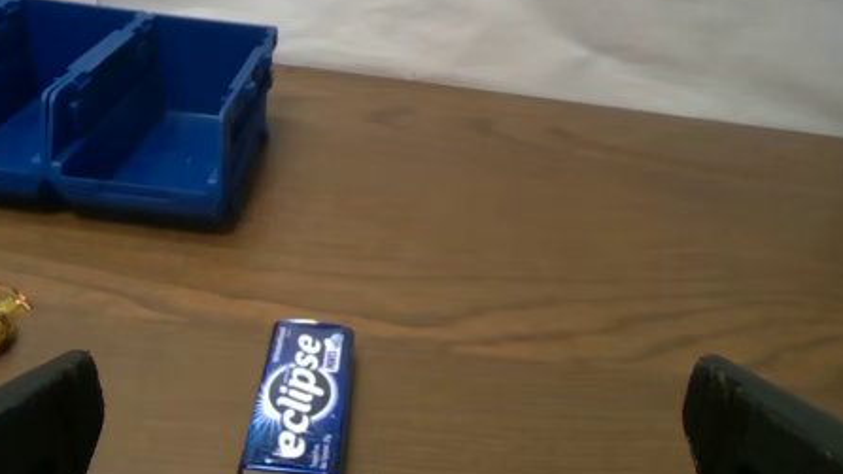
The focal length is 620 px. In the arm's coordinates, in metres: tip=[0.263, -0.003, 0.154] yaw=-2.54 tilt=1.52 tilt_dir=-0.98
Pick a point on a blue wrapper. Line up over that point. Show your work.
Blue wrapper: at (290, 471)
Going straight down, the gripper lands: below the image
Error right in the image ~ -0.025 m
Error up in the image ~ 0.067 m
Image right, in the arm's axes = (cos(yaw), sin(yaw)) = (cos(-2.54), sin(-2.54)) = (-0.824, -0.566)
Image up, in the arm's axes = (-sin(yaw), cos(yaw)) = (0.566, -0.824)
Move = error right * image right + error up * image up = -0.025 * (-0.824, -0.566) + 0.067 * (0.566, -0.824) = (0.059, -0.041) m
Target = tip + move = (0.263, -0.003) + (0.059, -0.041) = (0.322, -0.044) m
Distance to move = sqrt(0.059**2 + (-0.041)**2) = 0.072 m
Lined up before the move (within 0.02 m)? 0.072 >= 0.02, so no
